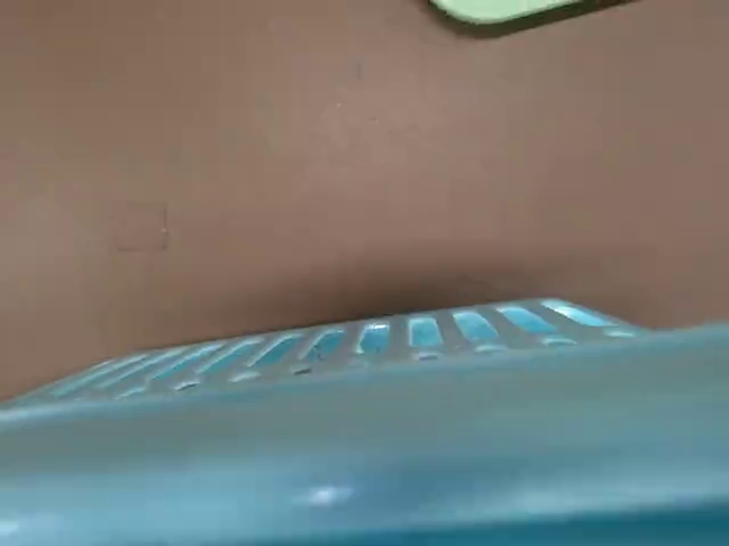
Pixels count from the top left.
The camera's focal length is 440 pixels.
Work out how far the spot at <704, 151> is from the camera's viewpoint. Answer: Approximately 7.8 inches.
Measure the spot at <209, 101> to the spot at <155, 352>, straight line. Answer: Approximately 5.0 inches.
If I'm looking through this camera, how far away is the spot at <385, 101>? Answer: Approximately 8.0 inches.
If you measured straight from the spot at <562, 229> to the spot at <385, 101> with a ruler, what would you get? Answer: Approximately 4.0 inches.
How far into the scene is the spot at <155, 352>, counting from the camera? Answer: Approximately 8.7 inches.
